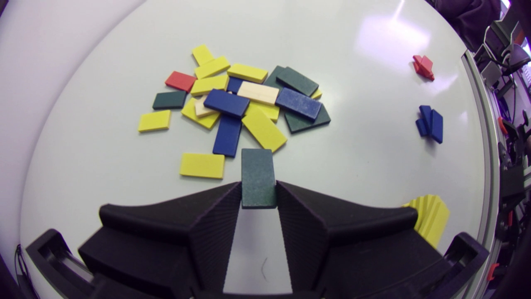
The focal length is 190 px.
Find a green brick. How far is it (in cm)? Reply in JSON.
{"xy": [258, 178], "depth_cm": 12.9}
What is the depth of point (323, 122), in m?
0.173
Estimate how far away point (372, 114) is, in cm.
17.9
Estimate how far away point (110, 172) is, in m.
0.172
